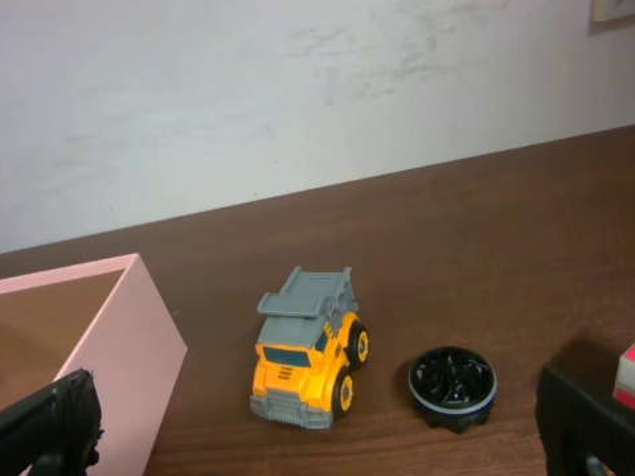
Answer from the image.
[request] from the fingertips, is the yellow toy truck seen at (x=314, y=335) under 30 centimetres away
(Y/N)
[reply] Y
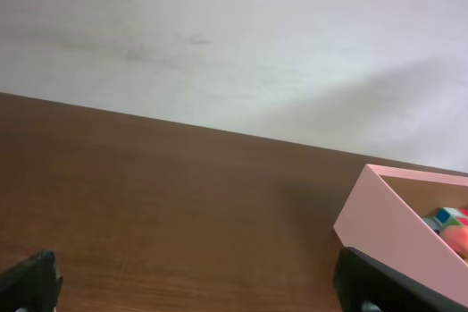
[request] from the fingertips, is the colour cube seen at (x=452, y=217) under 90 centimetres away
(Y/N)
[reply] Y
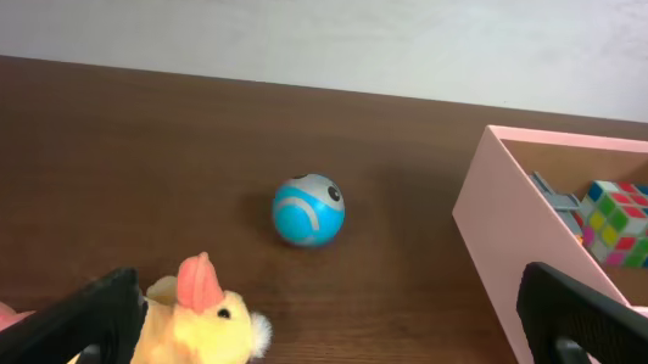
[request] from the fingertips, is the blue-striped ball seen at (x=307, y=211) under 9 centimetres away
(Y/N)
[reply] N
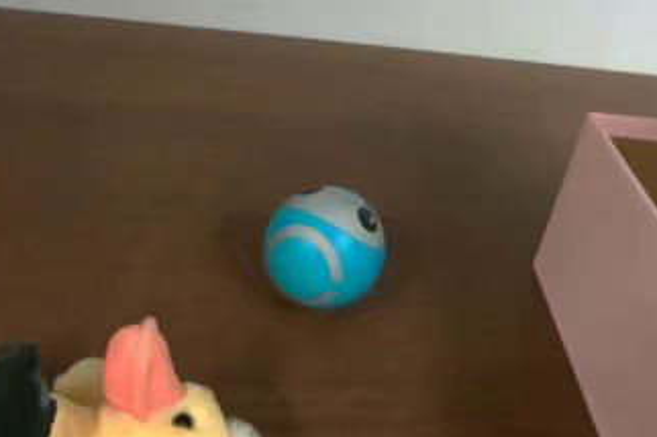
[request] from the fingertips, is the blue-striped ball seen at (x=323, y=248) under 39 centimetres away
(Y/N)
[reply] Y
